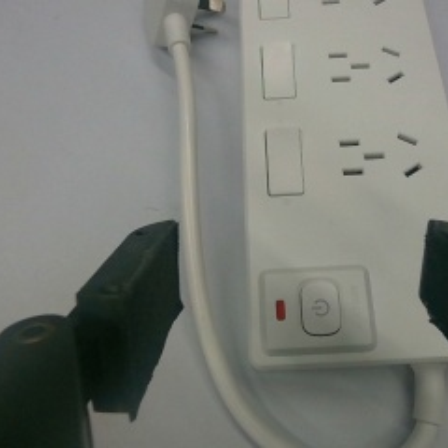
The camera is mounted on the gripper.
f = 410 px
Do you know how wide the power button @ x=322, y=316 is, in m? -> That'd be about 0.013 meters.
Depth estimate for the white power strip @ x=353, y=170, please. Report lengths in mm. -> Looks like 157 millimeters.
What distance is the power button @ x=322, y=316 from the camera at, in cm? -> Maybe 13.7 centimeters.
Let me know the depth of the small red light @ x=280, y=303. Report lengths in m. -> 0.139 meters, roughly.
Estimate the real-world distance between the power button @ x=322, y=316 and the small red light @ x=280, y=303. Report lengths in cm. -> Best guess: 1.5 centimeters.
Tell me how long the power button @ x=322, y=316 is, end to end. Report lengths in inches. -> around 0.7 inches
